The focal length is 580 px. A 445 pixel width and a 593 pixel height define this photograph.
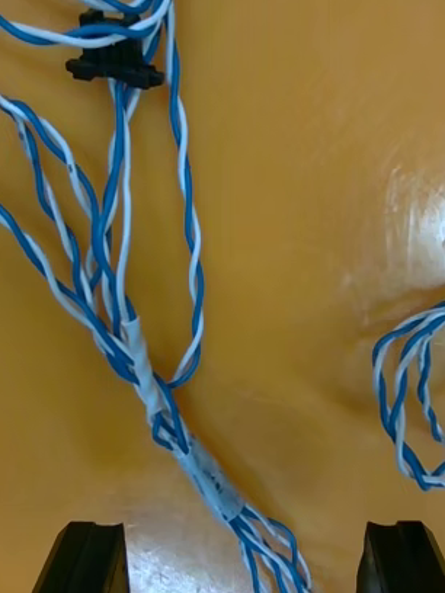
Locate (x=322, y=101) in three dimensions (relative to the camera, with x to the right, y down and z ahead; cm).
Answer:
(1.7, -3.3, 9.4)

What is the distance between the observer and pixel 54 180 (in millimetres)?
97

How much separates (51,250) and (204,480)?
2.13 inches

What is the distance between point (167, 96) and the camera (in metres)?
0.092

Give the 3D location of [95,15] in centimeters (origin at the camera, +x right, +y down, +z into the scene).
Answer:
(-1.9, -4.3, 8.5)

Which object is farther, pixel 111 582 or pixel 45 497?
pixel 45 497

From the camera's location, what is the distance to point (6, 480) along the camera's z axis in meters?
0.116

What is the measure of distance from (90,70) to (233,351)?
0.055 m

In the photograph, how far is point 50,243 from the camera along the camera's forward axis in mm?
100

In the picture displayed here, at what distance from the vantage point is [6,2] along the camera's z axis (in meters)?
0.086

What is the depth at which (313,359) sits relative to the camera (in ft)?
0.361

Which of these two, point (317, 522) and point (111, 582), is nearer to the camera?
point (111, 582)

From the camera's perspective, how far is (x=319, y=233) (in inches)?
3.99

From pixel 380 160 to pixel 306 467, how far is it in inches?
2.47

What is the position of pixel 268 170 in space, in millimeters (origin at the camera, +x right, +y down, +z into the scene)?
(8, -22, 97)

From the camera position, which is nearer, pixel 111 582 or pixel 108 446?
pixel 111 582

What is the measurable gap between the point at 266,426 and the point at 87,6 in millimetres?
81

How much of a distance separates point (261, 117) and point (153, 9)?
0.078ft

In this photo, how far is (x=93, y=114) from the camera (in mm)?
93

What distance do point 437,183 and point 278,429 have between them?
5.6 cm

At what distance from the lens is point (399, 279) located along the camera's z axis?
105 mm
